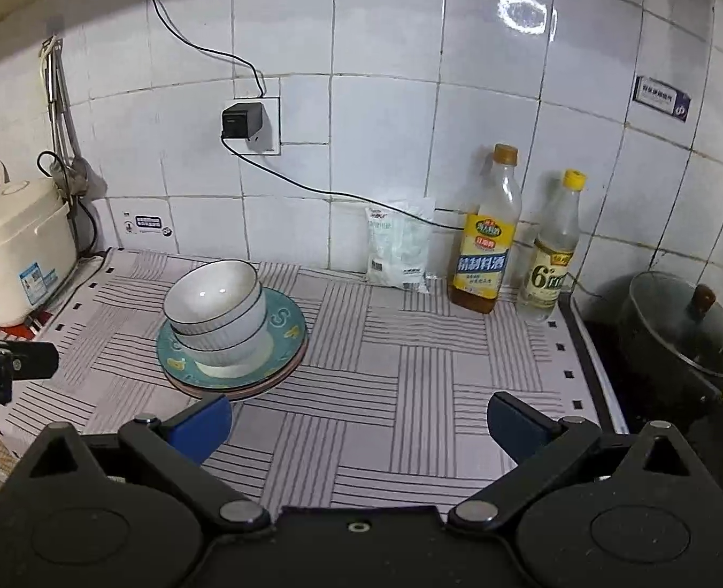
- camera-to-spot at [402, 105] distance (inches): 21.0
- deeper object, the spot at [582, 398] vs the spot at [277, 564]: spot at [582, 398]
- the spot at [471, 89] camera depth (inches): 19.8
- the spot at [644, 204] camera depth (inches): 21.9
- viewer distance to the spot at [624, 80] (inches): 17.5
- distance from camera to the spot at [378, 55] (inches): 19.3
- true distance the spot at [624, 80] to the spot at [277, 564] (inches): 26.8
